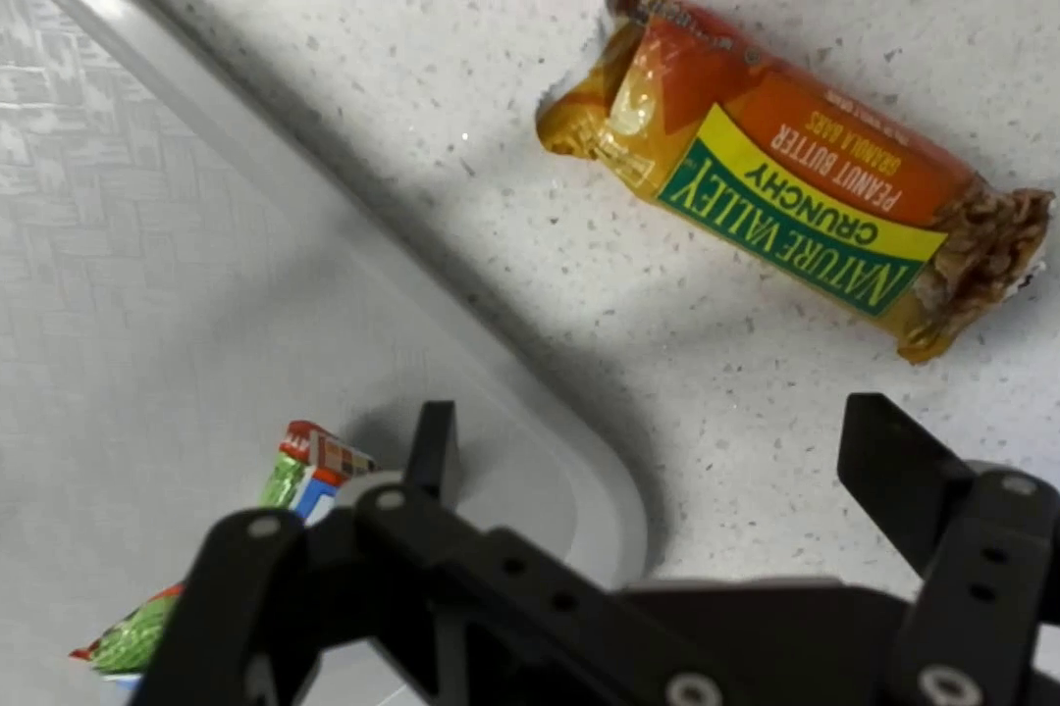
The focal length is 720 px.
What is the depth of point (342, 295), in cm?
20.1
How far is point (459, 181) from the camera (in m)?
0.190
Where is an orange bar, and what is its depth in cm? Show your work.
Pixel: (793, 167)
Endpoints: (601, 56), (1011, 295)
Size in pixels = √((1011 − 601)² + (295 − 56)²) = 475 px
Actual size ≈ 11.8 cm
Depth = focal length × actual size ÷ size in pixels = 720 × 11.8 ÷ 475 = 17.9 cm
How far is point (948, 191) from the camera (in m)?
0.166
